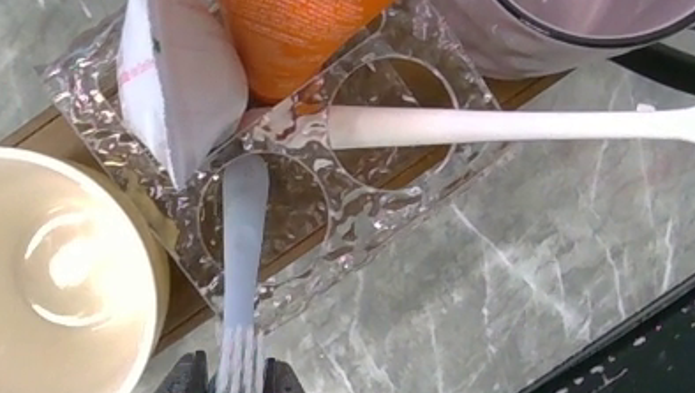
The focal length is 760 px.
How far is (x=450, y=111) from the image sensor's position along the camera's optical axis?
0.22m

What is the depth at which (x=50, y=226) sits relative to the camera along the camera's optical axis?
27.6 cm

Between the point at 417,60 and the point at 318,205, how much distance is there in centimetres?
4.9

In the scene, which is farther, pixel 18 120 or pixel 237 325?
pixel 18 120

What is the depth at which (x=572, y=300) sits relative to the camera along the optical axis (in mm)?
342

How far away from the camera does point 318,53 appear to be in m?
0.20

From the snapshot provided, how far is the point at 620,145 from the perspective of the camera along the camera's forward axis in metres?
0.34

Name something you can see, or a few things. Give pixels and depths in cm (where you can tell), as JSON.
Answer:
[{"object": "tray", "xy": [186, 323], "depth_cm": 29.9}, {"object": "clear holder", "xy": [357, 203]}, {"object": "toothbrush", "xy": [240, 258]}, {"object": "cream mug", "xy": [0, 298], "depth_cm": 25.6}, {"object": "white tube", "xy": [171, 62], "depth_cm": 13.8}]

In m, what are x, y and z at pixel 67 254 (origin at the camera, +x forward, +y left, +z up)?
(0.279, 0.106, -0.022)

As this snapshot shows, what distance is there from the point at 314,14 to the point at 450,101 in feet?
0.21

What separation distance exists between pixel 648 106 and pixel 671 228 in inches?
2.12

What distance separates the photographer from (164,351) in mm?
315

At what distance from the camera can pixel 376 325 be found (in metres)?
0.33

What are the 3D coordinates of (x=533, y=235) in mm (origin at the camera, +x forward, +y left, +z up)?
(339, -80, -18)

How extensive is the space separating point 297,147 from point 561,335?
0.593 ft

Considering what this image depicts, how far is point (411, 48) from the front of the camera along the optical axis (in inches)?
8.73

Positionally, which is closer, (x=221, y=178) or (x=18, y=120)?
(x=221, y=178)
